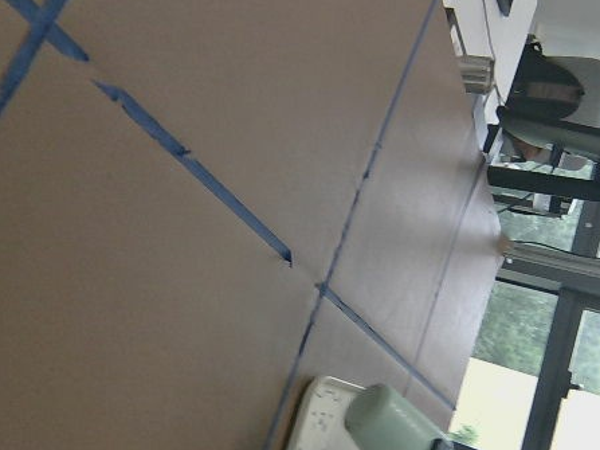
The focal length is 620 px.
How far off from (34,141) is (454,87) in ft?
2.244

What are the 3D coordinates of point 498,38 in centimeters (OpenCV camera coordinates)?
(45.3, -42.5, 142.3)

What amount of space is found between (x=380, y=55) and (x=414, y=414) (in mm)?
370

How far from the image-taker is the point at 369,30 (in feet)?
2.071

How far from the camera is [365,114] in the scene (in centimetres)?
66.0

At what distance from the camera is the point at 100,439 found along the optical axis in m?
0.414

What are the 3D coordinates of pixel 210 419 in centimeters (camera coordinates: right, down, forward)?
(-7.5, 16.2, 51.8)

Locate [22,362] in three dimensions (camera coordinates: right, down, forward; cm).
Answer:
(-15.3, 7.6, 35.2)

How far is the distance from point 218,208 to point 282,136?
0.096m

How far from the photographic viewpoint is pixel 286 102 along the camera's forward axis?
528 millimetres

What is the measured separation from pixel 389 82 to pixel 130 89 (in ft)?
1.248

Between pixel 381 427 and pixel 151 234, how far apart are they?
30.2 cm

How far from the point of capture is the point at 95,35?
1.166 ft

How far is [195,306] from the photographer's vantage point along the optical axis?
47.5 centimetres

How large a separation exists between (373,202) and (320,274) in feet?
0.432

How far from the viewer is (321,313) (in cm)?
66.3

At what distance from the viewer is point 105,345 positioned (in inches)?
15.86

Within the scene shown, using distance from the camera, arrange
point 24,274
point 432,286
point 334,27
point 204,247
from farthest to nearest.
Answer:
1. point 432,286
2. point 334,27
3. point 204,247
4. point 24,274

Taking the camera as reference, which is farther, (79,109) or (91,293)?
(91,293)

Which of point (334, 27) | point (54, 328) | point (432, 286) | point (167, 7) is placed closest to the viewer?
point (54, 328)

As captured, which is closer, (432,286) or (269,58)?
(269,58)

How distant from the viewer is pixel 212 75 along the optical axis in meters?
0.443

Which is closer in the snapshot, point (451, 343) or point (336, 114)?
point (336, 114)
